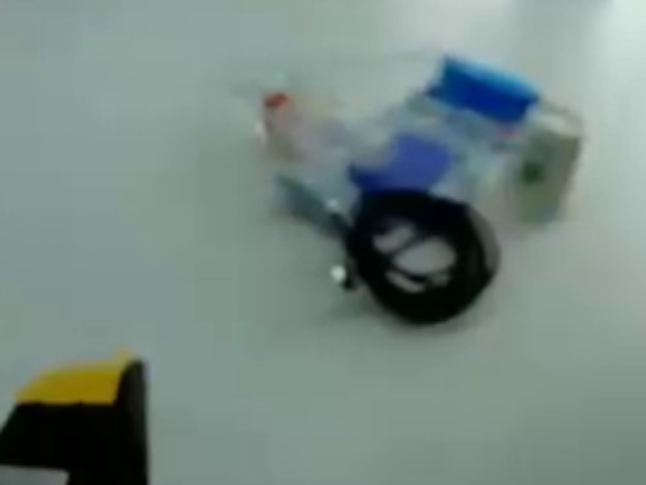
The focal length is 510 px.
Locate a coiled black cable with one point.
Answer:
(423, 253)

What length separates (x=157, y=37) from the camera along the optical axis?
1.933ft

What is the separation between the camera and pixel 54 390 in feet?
0.318

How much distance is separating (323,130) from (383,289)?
0.166 metres

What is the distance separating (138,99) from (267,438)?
0.362 m

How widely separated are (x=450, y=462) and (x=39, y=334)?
24.2 centimetres

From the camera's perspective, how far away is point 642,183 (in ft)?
1.488

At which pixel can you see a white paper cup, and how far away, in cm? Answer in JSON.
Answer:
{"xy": [548, 164], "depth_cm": 37.2}

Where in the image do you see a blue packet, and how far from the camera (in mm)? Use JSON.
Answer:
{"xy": [488, 90], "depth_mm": 504}

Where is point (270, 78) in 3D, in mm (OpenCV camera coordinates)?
(-61, -177, 537)

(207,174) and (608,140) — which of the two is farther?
(608,140)

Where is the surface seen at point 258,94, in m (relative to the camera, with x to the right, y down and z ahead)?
(-0.069, -0.149, 0.506)

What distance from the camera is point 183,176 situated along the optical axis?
1.298ft

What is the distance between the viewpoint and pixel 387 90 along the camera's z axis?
541 mm

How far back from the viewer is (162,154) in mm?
414

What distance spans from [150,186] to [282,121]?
0.395 feet

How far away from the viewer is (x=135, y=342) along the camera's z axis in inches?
11.12

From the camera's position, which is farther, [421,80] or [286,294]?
[421,80]

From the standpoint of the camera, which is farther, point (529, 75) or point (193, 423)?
point (529, 75)

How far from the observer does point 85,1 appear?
67.9 cm

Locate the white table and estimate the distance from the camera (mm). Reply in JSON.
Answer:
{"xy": [99, 193], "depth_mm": 371}
